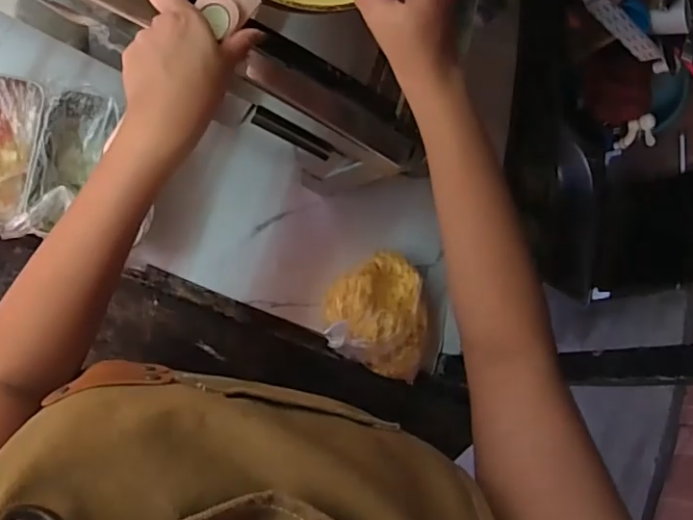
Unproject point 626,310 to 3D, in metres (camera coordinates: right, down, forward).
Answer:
(0.673, 0.137, 1.297)

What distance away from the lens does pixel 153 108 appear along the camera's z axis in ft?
1.112

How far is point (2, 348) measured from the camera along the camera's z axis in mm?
312

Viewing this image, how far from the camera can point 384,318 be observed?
591mm

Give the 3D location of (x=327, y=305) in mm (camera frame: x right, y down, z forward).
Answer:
(-18, 45, 598)

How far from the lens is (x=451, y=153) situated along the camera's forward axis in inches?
15.40

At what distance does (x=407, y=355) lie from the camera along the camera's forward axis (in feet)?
2.019

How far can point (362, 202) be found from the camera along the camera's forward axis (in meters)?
0.630

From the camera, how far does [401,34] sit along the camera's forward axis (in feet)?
1.189

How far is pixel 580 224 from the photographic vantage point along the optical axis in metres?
1.468

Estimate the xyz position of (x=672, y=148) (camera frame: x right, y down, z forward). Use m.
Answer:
(0.825, -0.226, 1.295)

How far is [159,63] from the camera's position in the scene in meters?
0.346

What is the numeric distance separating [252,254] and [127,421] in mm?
356

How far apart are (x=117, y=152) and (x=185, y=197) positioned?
0.222 metres

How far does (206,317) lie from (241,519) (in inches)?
13.47
